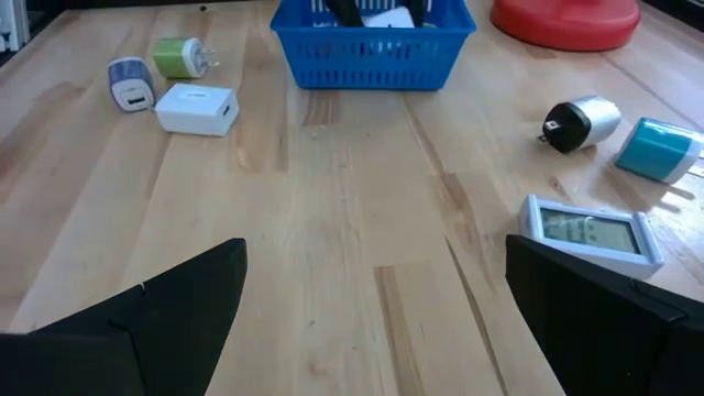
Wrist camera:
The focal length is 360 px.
(1) Which of right or left would make the claim 'the white charger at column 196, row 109 isn't on the gripper's ___' a lie, judging by the camera view?
A) left
B) right
Solution: A
(2) To extend this photo's scene beyond the gripper, continuing away from the white charger, should I add canvas on the left or right edge?
A) right
B) left
Solution: A
